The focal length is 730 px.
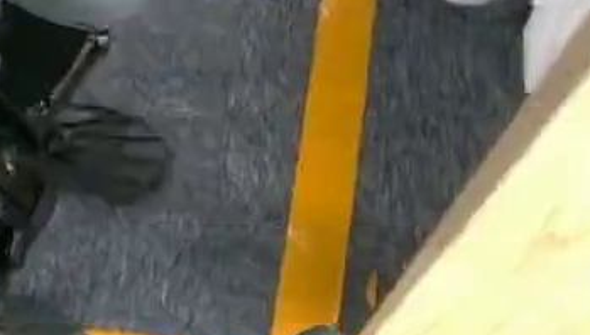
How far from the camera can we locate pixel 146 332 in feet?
2.444

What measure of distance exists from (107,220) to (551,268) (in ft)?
1.885

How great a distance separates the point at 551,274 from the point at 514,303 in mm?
42

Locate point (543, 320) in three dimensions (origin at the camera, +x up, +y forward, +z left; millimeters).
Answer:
(-70, 359, -111)

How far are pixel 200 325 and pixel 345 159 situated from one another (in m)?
0.250

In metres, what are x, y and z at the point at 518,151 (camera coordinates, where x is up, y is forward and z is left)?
(0.005, 0.222, -0.062)

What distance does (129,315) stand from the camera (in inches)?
29.54

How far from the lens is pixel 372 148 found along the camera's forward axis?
86.1 cm

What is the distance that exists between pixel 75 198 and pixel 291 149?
25.1 cm

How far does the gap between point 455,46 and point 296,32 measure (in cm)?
19.1

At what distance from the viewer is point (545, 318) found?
35.4cm

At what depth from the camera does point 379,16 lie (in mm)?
933

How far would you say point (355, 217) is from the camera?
0.827 metres

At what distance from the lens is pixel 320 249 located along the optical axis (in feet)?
2.646

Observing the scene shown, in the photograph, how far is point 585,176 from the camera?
0.226m

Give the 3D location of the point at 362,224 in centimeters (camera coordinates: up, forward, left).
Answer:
(-6.2, 82.5, -7.0)

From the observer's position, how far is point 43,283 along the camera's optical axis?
29.42 inches
